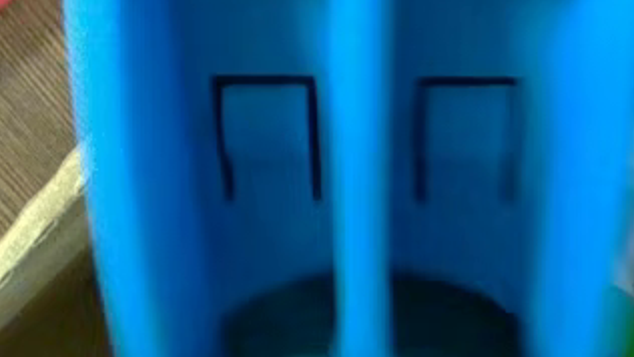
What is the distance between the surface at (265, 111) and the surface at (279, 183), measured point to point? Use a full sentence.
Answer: The straight-line distance between the surface at (265, 111) and the surface at (279, 183) is 0.9 centimeters.
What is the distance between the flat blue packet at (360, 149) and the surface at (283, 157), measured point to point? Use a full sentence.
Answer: The straight-line distance between the flat blue packet at (360, 149) and the surface at (283, 157) is 1.6 centimeters.
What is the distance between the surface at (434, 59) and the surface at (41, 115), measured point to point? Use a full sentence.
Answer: The straight-line distance between the surface at (434, 59) and the surface at (41, 115) is 16.2 centimeters.
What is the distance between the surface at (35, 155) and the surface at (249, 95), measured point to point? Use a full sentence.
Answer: The straight-line distance between the surface at (35, 155) and the surface at (249, 95) is 15.2 centimeters.
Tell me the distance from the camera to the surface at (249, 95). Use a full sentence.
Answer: The surface at (249, 95) lies at roughly 7.0 centimeters from the camera.
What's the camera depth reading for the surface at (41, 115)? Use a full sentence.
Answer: The depth of the surface at (41, 115) is 19.8 centimeters.
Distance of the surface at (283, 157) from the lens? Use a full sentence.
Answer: The estimated depth of the surface at (283, 157) from the camera is 7.3 centimeters.
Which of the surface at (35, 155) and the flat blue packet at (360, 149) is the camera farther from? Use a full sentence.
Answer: Of the surface at (35, 155) and the flat blue packet at (360, 149), the camera is farther from the surface at (35, 155).
